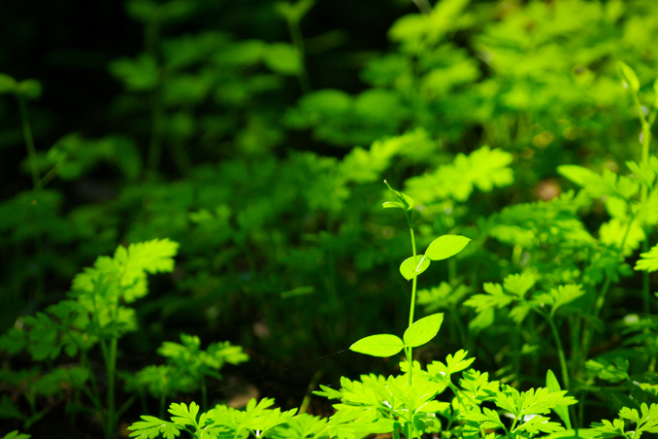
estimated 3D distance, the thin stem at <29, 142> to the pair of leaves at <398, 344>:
529mm
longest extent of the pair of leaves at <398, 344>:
60mm
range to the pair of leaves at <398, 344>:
523mm
